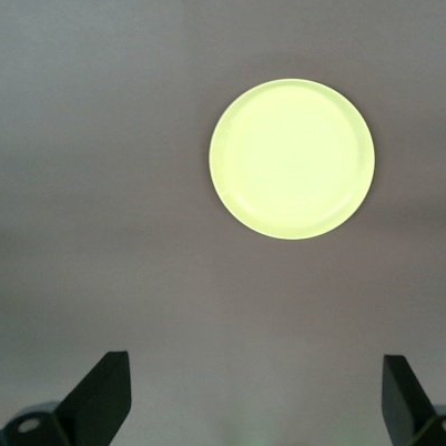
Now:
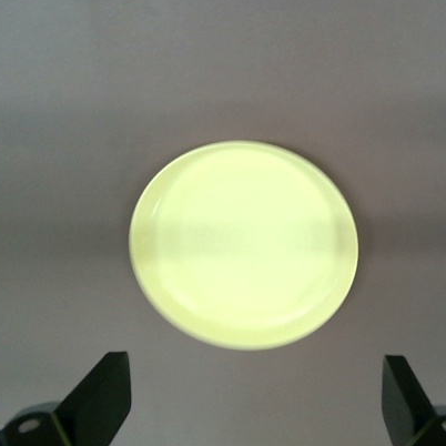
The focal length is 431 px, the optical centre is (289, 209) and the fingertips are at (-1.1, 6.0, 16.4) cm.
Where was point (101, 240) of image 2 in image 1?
[185, 161]
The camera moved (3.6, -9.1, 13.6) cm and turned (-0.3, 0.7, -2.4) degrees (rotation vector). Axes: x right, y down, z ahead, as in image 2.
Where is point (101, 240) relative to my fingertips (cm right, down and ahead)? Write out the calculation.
Same point in image 1: (185, 161)
Lens distortion: small
Without the rotation = (185, 161) rotated by (0.3, -0.7, 2.4) degrees = (182, 154)
Parallax in y = 154 - 240 = -86 px
Pixels from centre = 154 - 209 = -55 px
Depth = (focal length · move down - pixels from centre · move ahead) / parallax = (431 · (-9.1) - (-55) · 13.6) / (-86) = (-3922.1 - (-748)) / (-86) = -3174.1 / (-86) = 36.9 cm
Right of the camera = (x - centre x) · depth / focal length = (101 - 289) · 36.9 / 431 = -16.1 cm
Down from the camera = (y - centre y) · depth / focal length = (240 - 209) · 36.9 / 431 = 2.7 cm
From the fingertips = (right, down, depth) - fingertips = (-16.1, 2.7, 36.9) - (-1.1, 6.0, 16.4) = (-15.0, -3.3, 20.5) cm
Would the fingertips close on that exact spot? no
